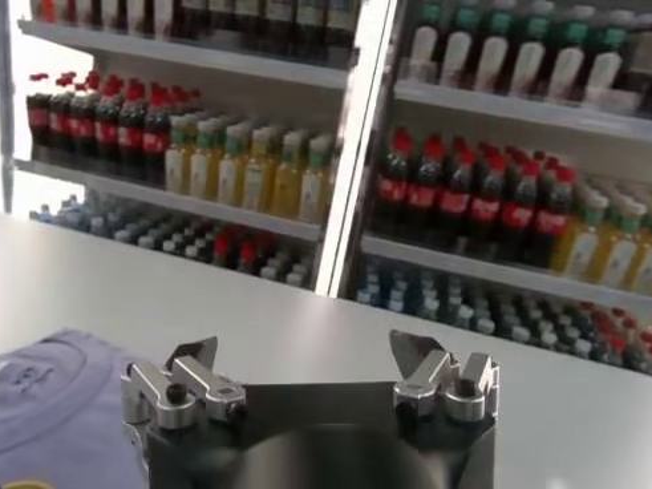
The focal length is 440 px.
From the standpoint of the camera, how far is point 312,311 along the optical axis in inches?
19.62

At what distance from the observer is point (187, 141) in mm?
1102

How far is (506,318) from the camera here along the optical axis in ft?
3.736

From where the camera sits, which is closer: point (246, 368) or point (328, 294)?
point (246, 368)

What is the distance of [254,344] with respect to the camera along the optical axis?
0.414m

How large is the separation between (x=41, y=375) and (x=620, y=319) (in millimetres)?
1289

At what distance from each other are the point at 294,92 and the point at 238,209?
459 mm

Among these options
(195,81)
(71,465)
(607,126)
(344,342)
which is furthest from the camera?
(195,81)

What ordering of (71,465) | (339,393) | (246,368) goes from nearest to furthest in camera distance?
(339,393), (71,465), (246,368)

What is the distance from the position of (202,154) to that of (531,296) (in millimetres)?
999

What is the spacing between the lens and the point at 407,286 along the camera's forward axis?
4.028ft

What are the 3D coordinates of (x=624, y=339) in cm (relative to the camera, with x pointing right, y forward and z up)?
(70.1, 106.8, -22.4)

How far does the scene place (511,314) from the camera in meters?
1.166

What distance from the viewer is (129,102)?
108.9cm

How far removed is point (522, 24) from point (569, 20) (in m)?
0.087

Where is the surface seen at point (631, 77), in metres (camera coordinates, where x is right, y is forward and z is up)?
(0.628, 0.939, 0.343)

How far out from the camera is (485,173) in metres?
1.011

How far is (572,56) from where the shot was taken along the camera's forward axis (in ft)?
3.056

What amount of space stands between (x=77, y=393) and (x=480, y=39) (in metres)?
1.010

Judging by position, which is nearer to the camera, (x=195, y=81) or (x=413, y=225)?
(x=413, y=225)

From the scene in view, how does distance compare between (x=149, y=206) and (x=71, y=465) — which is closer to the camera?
(x=71, y=465)

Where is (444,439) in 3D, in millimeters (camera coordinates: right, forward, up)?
(40, 149, -66)

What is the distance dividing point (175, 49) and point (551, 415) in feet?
3.412
